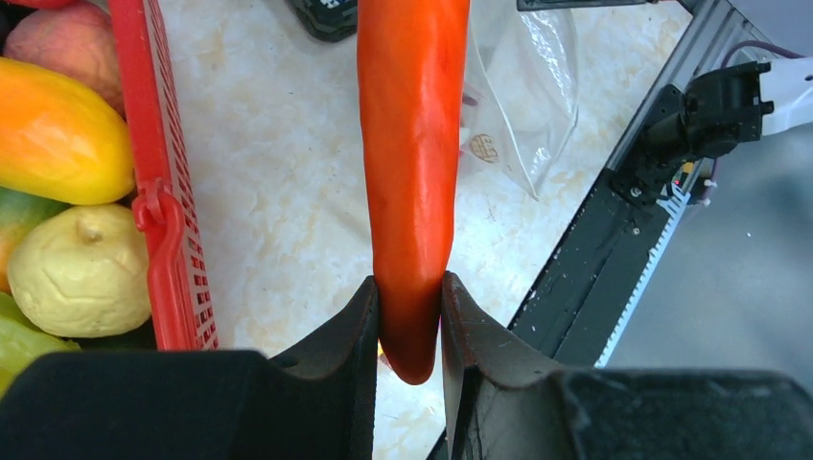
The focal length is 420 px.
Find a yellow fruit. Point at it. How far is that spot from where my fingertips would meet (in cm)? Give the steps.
Where the fingertips would meet: at (413, 284), depth ≈ 14.9 cm
Yellow fruit: at (77, 263), depth ≈ 20.0 cm
Ahead = object depth − fingertip depth = 20.0 − 14.9 = 5.1 cm
Right of the fingertips ≈ -16.5 cm
Down from the fingertips ≈ -0.3 cm
Distance = √(ahead² + right² + down²) = √(5.1² + (-16.5)² + (-0.3)²) = 17.3 cm
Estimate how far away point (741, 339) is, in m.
0.56
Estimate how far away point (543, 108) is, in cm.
30.8
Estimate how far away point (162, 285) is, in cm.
18.6
